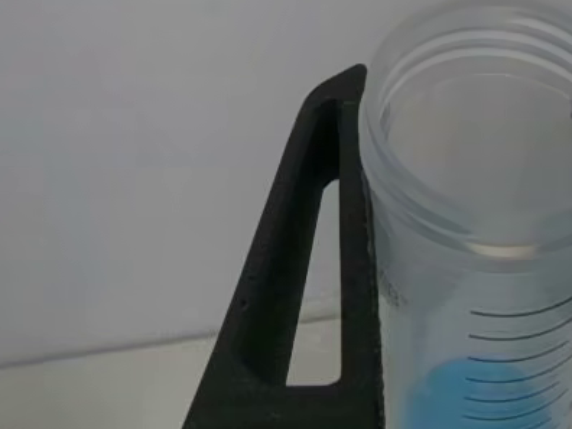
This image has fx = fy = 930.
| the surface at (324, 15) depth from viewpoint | 0.299 m |
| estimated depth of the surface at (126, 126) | 0.333 m |
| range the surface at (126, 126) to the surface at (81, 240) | 0.065 m |
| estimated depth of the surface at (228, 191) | 0.357 m |
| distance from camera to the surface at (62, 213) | 0.366 m |
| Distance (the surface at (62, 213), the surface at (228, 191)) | 0.063 m |
